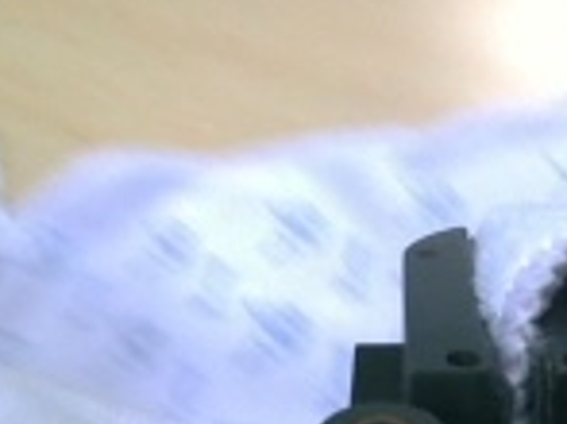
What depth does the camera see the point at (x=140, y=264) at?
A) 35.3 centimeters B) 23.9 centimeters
A)
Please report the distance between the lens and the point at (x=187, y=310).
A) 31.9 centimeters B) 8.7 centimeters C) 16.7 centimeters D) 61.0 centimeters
A)
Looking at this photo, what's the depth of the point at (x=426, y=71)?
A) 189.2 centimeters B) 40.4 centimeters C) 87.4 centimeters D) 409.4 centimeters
B)
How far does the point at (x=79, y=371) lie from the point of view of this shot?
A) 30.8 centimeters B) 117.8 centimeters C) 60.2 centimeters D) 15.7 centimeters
A)
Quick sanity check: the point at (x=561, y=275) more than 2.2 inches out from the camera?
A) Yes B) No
A)
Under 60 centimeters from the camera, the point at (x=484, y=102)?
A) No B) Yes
B)
